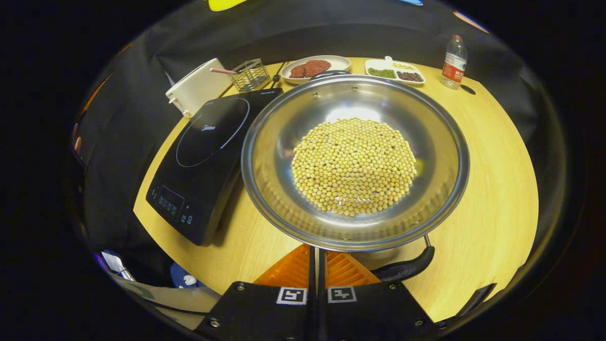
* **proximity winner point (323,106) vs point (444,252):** point (444,252)
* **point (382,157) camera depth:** 7.3 inches
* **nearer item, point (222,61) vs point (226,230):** point (226,230)
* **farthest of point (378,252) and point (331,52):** point (331,52)
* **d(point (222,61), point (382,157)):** 32.1 inches
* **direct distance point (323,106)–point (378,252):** 9.2 inches
